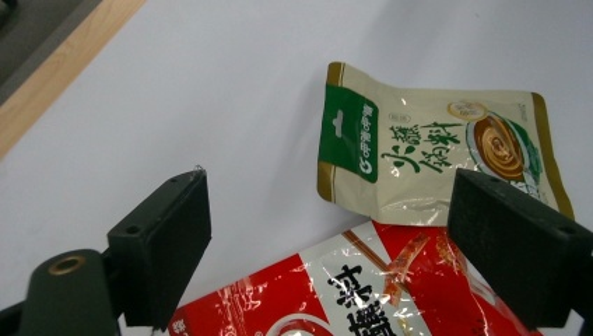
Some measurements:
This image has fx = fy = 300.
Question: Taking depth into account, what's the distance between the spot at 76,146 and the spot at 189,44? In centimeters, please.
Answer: 15.2 centimeters.

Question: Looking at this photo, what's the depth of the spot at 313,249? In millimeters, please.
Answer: 222 millimeters.

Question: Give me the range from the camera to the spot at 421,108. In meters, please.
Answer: 0.249 meters.

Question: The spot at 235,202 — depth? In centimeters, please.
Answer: 25.2 centimeters.

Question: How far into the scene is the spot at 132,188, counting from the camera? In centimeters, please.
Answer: 27.0 centimeters.

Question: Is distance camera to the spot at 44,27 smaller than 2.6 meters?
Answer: Yep.

